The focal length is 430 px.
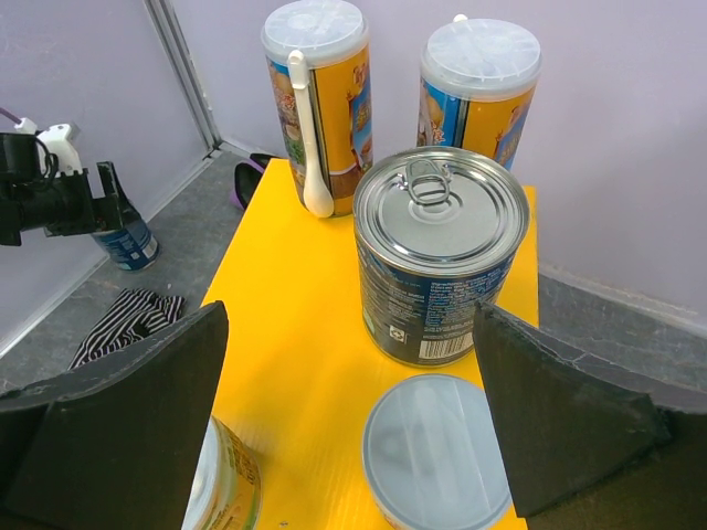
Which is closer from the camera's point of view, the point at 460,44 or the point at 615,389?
the point at 615,389

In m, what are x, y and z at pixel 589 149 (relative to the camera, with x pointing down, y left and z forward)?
(-0.146, -0.295, 0.535)

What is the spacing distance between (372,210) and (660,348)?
628 mm

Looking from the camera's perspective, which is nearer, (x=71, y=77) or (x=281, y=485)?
(x=281, y=485)

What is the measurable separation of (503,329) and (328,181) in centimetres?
22.7

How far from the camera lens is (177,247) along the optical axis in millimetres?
803

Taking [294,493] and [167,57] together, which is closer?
[294,493]

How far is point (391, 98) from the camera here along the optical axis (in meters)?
0.635

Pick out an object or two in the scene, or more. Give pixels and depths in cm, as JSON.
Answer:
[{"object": "white spoon", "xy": [317, 197], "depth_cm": 32.5}, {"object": "pale-lidded tub", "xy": [434, 447], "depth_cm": 18.7}, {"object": "blue-labelled tin", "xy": [440, 260], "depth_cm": 19.8}]

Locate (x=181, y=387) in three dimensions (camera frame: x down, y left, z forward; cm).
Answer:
(3.1, 4.4, 10.9)

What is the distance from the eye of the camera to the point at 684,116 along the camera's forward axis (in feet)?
1.499

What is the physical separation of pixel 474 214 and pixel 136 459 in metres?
0.176

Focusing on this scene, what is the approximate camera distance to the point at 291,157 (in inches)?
12.73

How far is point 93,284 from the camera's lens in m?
0.766

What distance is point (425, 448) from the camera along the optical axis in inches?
7.36

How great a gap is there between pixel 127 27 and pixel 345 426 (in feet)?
2.632

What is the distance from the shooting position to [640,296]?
66.8 cm

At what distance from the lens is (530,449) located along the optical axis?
0.334 ft
